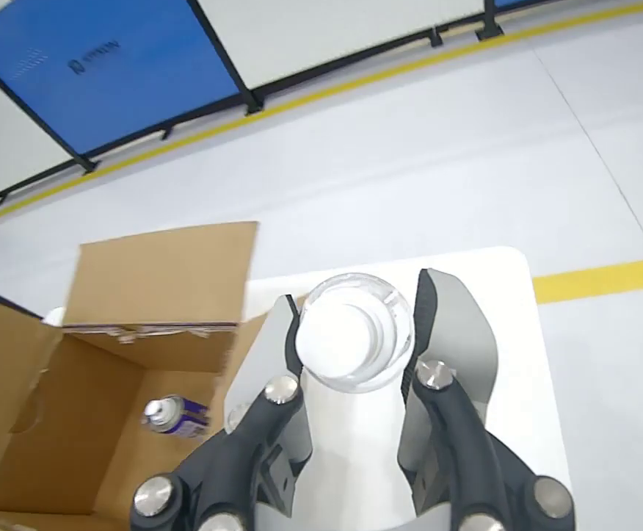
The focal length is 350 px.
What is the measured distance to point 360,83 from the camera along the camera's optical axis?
2.14 m

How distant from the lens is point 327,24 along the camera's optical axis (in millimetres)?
2017

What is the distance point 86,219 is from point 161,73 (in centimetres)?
99.8

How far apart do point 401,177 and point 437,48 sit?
1119 mm

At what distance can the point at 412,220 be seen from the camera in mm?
1354

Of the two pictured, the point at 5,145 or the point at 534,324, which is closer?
the point at 534,324

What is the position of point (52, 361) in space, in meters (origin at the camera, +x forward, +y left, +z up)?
(0.501, 0.351, -0.129)

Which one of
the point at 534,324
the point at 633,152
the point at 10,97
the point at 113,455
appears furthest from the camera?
the point at 10,97

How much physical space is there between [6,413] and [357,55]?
7.384ft

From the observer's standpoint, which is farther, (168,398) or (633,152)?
(633,152)

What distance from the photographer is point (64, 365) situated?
0.51 metres

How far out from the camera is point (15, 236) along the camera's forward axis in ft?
8.73

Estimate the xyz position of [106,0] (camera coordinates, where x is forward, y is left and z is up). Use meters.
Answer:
(1.999, 1.139, 1.390)

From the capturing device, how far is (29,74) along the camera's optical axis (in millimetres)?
2309

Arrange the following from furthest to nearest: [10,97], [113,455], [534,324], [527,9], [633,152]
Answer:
[10,97] → [527,9] → [633,152] → [113,455] → [534,324]

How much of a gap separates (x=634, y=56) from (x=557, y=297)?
1400mm

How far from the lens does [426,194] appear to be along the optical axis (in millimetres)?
1405

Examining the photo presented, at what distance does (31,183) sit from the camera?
3.06 m

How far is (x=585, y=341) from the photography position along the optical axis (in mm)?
829

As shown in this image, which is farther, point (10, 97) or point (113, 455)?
point (10, 97)

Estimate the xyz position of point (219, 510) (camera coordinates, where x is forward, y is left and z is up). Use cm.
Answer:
(6.2, 1.8, -4.3)

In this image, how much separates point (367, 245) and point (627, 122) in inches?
44.79

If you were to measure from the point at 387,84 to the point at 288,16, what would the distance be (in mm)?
647
